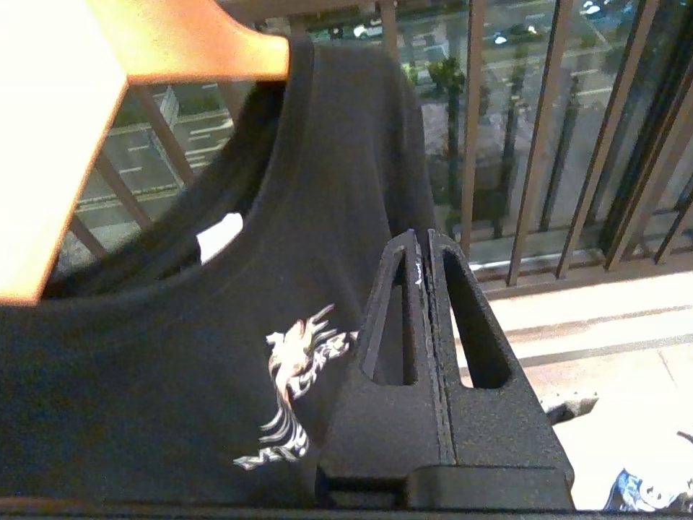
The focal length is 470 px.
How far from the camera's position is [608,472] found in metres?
0.87

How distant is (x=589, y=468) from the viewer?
0.89 meters

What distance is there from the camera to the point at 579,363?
4.394ft

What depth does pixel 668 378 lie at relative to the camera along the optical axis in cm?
131.6

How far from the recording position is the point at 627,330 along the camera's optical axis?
1167 mm

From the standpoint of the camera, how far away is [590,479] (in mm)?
877

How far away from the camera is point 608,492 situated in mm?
845

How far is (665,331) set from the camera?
3.771 ft

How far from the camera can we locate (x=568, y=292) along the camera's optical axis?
3.971 ft

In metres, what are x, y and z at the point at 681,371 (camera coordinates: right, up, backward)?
(0.998, -0.332, -1.322)
